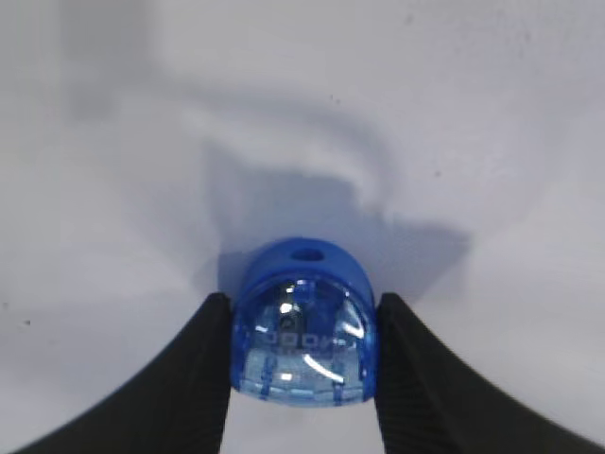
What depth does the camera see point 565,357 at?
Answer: Looking through the camera, point 565,357 is about 13.0 cm away.
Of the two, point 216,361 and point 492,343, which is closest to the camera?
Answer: Of the two, point 216,361 and point 492,343, the one nearest the camera is point 216,361.
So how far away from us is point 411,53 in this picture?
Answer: The camera is separated from point 411,53 by 10.4 cm.
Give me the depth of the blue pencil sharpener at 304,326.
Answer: The blue pencil sharpener at 304,326 is at a depth of 10.4 cm.
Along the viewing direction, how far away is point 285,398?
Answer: The distance between the lens and point 285,398 is 10.6 cm.
